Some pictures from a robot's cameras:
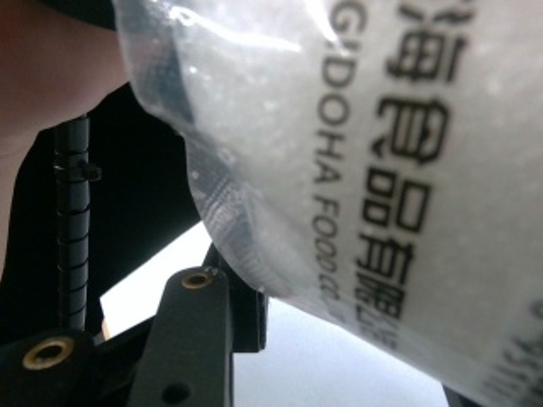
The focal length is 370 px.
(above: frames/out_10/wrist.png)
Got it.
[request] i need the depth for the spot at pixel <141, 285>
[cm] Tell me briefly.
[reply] About 38.9 centimetres from the camera.
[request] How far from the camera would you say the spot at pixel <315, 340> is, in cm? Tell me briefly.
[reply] That's 25.9 centimetres.
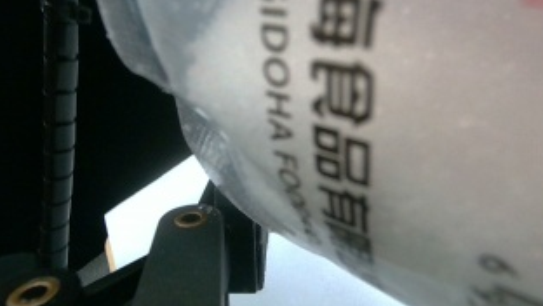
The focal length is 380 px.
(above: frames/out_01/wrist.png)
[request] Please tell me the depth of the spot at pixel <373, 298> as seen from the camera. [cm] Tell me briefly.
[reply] That's 21.8 centimetres.
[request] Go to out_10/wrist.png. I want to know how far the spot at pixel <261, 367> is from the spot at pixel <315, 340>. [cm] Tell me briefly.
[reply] Just about 4.2 centimetres.
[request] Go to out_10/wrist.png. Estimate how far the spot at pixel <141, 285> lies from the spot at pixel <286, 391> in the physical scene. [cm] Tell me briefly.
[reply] Straight line: 20.9 centimetres.
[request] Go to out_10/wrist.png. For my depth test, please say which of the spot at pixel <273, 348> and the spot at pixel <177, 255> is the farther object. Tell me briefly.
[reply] That would be the spot at pixel <177, 255>.
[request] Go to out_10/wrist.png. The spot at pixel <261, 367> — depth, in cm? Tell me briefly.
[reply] Roughly 26.3 centimetres.
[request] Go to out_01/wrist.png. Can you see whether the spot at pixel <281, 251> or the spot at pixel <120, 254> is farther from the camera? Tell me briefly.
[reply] Farther: the spot at pixel <120, 254>
